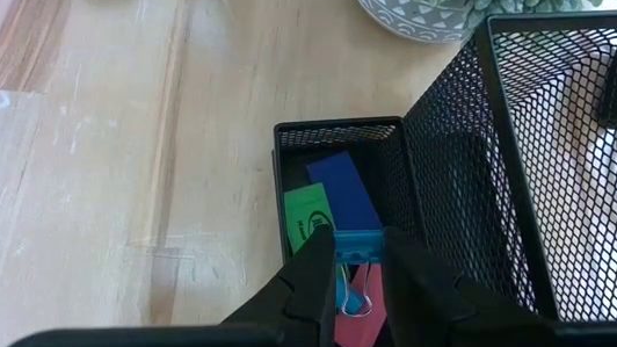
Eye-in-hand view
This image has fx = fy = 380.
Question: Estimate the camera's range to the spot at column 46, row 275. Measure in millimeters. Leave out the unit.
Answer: 168

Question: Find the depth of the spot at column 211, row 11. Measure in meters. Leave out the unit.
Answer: 0.203

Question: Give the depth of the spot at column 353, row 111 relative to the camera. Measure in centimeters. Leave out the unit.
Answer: 19.2

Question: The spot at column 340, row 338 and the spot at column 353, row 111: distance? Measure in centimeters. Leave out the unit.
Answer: 10.6

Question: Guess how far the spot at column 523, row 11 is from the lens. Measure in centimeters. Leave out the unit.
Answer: 12.9

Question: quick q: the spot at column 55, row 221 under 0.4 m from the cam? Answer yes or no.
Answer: yes

